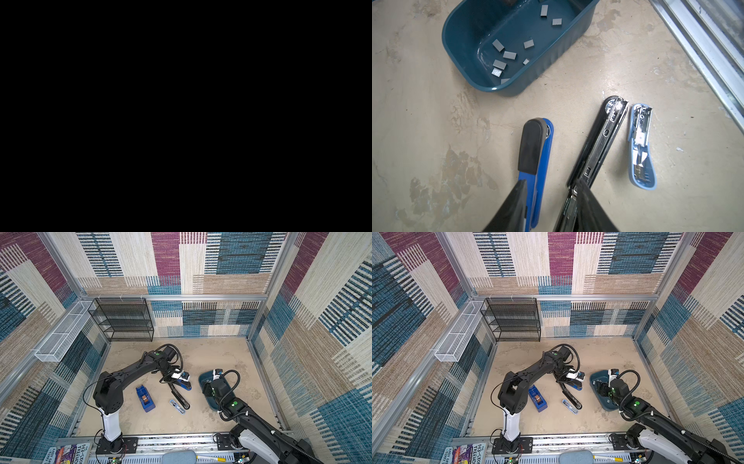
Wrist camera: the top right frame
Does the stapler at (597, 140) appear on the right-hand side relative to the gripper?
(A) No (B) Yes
B
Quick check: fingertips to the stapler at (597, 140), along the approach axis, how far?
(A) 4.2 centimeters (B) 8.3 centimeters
B
